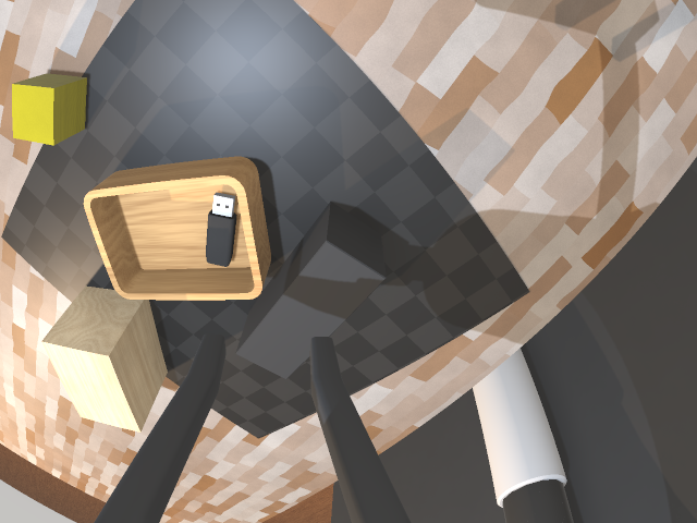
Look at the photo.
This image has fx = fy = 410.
> Need depth of the cube at (x=48, y=108) from the camera.
~16.4 cm
> Does the tray at (x=174, y=230) lie beyond 55 cm of the camera?
No
> Is the spot at (x=619, y=484) nearer to the camera than the block at (x=313, y=291), or the other way round?
The block at (x=313, y=291)
> Find the depth of the spot at (x=97, y=321).
~23.8 cm
> how far away is the plug at (x=221, y=230) from the camera in this shot
~22.8 cm
> Need depth of the spot at (x=162, y=40) from the camera.
~17.9 cm
> Which object lies further away from the lens, the spot at (x=298, y=454) or the spot at (x=135, y=92)?
The spot at (x=298, y=454)
